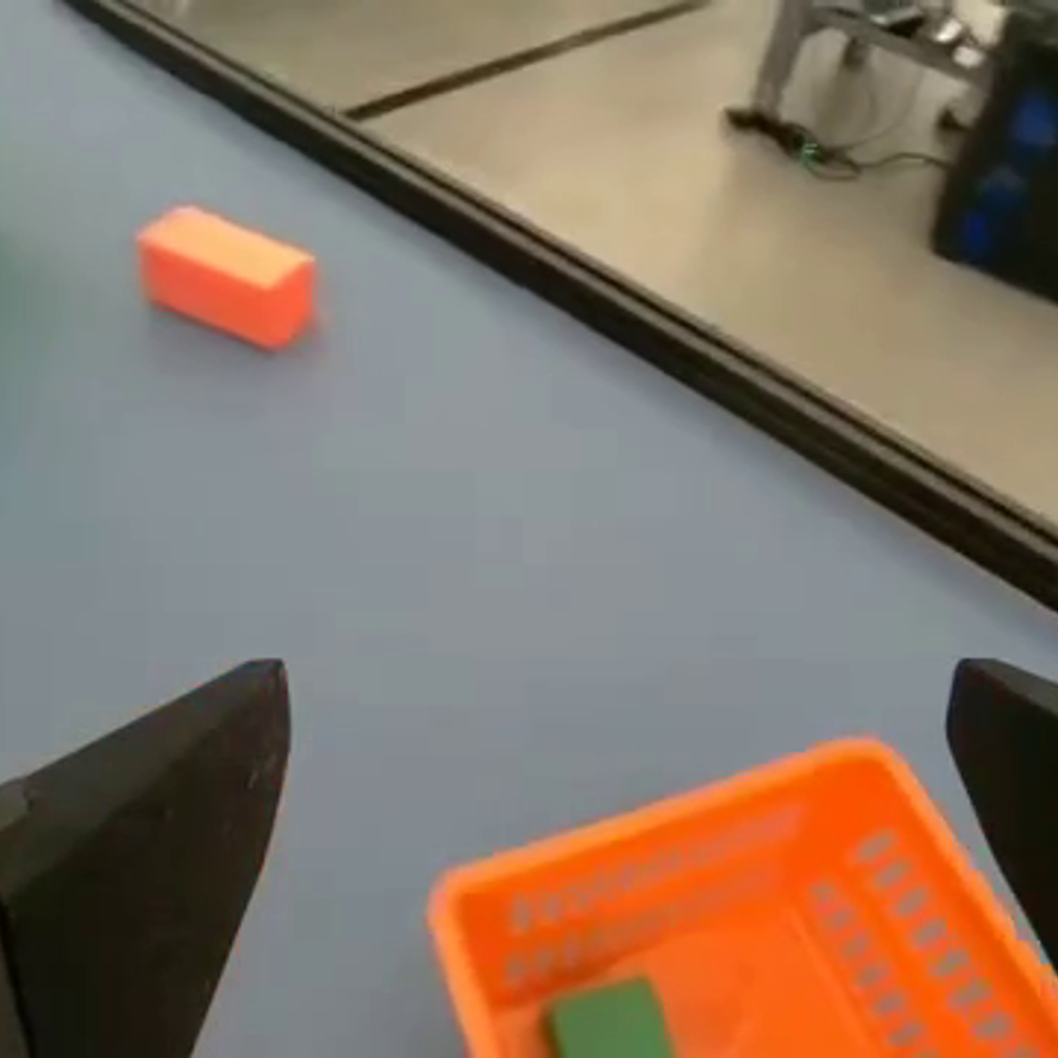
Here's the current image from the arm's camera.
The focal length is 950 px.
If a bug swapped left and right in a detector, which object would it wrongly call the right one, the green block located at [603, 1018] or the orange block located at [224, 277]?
the orange block
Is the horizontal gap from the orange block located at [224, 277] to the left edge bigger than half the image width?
no
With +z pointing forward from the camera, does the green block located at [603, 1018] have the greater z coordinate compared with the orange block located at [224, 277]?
no
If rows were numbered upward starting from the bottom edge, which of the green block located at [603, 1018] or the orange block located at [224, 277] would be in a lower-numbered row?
the green block
